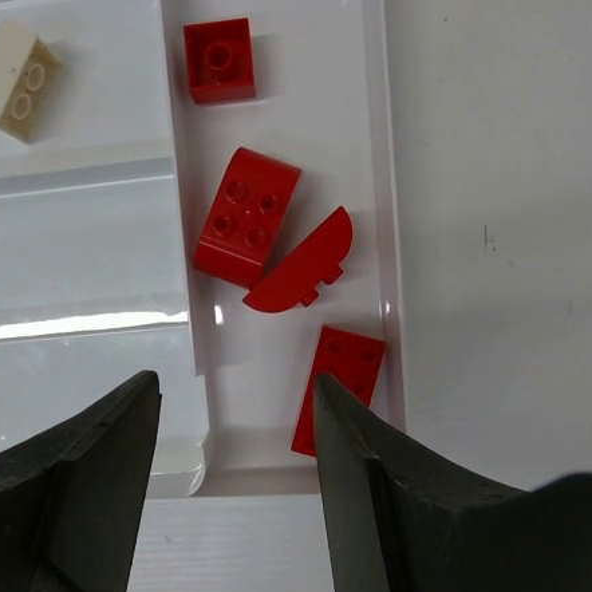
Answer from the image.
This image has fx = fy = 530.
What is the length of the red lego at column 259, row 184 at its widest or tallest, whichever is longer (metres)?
Approximately 0.059 m.
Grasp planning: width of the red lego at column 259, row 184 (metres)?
Approximately 0.031 m.
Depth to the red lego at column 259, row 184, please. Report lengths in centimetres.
Approximately 23.6 cm.
